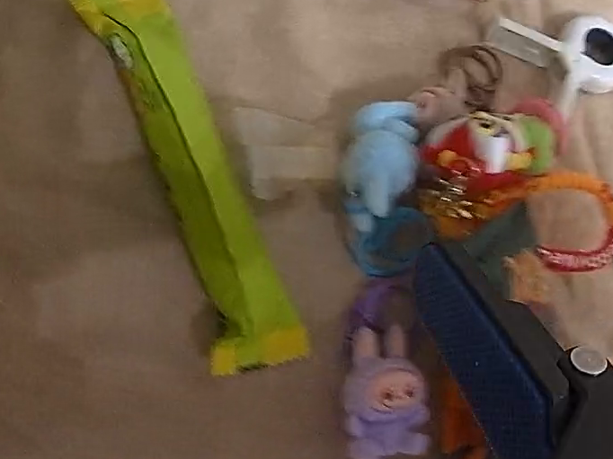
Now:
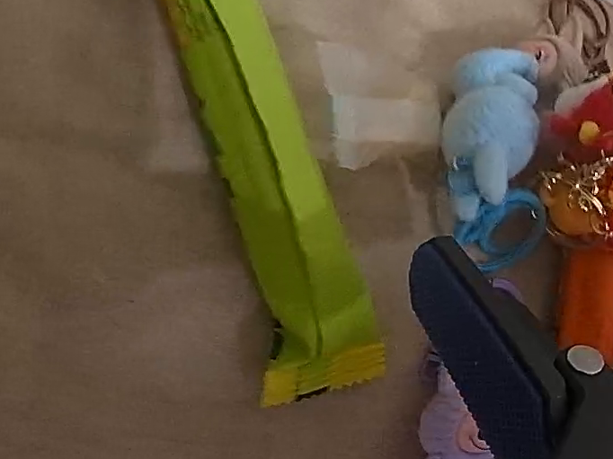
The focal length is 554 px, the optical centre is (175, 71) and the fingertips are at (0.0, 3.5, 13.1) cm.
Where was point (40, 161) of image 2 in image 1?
[37, 199]
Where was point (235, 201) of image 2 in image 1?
[183, 223]
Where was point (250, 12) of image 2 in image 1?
[190, 87]
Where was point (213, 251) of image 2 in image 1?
[168, 261]
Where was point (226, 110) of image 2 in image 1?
[173, 160]
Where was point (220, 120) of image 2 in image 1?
[170, 167]
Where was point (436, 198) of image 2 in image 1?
[341, 217]
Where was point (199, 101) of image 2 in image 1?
[154, 154]
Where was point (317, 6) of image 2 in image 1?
[244, 78]
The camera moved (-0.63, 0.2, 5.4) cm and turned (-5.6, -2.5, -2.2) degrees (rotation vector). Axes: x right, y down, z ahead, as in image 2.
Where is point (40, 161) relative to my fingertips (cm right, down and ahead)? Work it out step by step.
Match in image 1: (37, 199)
Lens distortion: too large to triangulate
Depth ~ 14.2 cm
Right of the camera ~ -3.6 cm
Down from the camera ~ 2.4 cm
From the fingertips = (right, down, depth) - fingertips = (-3.6, 2.4, 14.2) - (0.0, 3.5, 13.1) = (-3.6, -1.1, 1.1) cm
If I closed now, would that point be between the fingertips? maybe
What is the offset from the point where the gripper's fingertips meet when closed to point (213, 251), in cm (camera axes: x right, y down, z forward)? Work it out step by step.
Match in image 1: (168, 261)
Lens distortion: too large to triangulate
Depth ~ 13.7 cm
Right of the camera ~ 1.0 cm
Down from the camera ~ 4.7 cm
From the fingertips = (right, down, depth) - fingertips = (1.0, 4.7, 13.7) - (0.0, 3.5, 13.1) = (1.0, 1.2, 0.6) cm
If I closed now, would that point be between the fingertips? maybe
